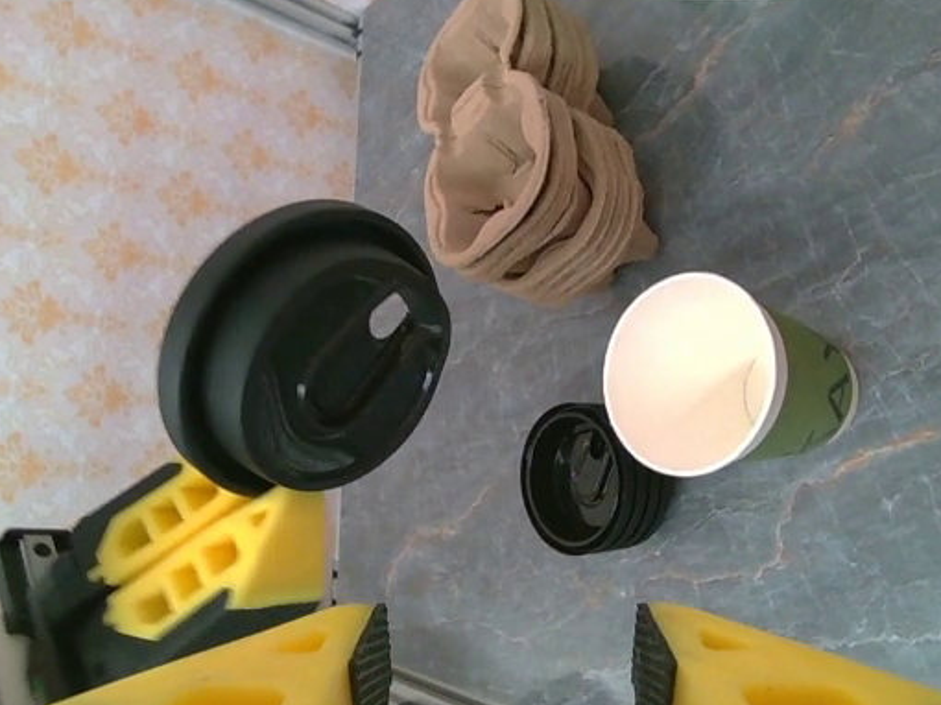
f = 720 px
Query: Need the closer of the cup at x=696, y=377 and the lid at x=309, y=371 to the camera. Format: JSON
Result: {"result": "lid"}
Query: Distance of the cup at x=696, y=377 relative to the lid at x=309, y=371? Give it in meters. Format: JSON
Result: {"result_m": 0.24}
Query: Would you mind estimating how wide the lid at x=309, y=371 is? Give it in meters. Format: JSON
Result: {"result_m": 0.08}
